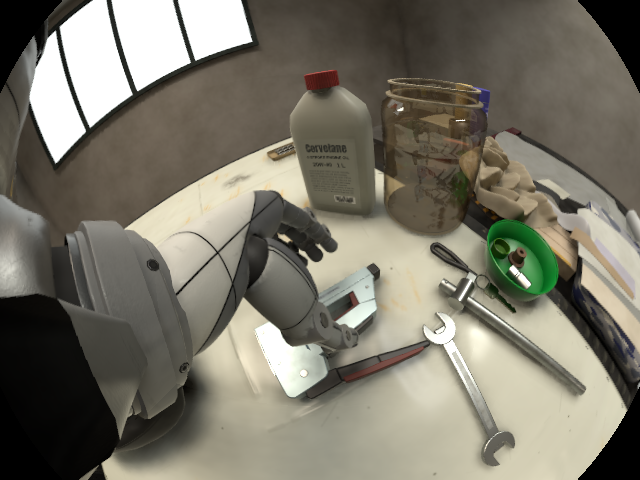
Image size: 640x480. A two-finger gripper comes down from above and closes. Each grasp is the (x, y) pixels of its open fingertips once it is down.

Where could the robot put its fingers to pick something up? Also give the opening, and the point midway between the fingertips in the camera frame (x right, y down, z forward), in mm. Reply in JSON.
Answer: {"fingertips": [[517, 358], [527, 335]], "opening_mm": 34, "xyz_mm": [234, 123, 141]}

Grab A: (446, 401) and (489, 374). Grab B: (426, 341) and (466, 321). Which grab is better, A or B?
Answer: A

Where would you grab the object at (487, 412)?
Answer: [[457, 401], [483, 381]]

